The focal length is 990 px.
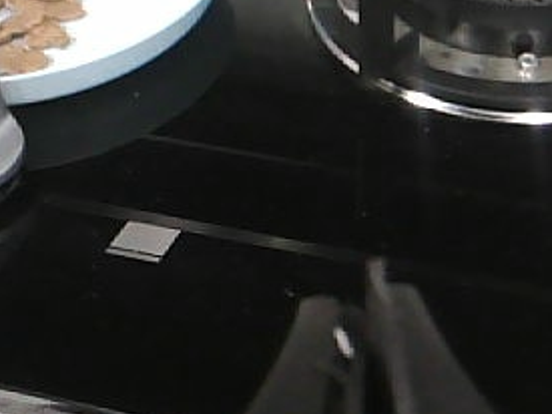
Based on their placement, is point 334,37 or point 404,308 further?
point 334,37

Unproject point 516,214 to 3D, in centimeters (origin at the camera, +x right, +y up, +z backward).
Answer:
(8.3, -0.3, -33.8)

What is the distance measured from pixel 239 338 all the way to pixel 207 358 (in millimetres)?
11

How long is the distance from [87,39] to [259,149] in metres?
0.099

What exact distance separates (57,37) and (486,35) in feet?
0.573

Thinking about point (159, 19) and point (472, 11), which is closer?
point (472, 11)

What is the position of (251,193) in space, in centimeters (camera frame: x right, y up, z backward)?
(-0.8, 0.5, -35.0)

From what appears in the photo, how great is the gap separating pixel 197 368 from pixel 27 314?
0.192ft

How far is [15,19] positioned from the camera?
0.411 metres

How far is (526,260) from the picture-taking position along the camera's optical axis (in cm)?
32.3

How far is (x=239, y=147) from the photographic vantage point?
367 millimetres

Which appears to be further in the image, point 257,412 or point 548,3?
point 548,3

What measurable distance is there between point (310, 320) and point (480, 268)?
22.4 centimetres

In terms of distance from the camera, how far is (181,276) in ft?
1.068

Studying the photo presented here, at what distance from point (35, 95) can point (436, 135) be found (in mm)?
151

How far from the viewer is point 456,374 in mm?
94

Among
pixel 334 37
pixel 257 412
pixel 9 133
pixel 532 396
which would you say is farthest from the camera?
pixel 334 37

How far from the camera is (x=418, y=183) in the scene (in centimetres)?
35.0

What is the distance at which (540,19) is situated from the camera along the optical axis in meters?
0.374

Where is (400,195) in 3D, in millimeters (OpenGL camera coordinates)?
(44, 4, -346)

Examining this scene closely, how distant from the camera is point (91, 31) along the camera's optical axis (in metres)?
0.417

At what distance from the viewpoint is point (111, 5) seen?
43.3 cm

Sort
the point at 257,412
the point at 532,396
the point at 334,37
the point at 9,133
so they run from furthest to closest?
1. the point at 334,37
2. the point at 9,133
3. the point at 532,396
4. the point at 257,412
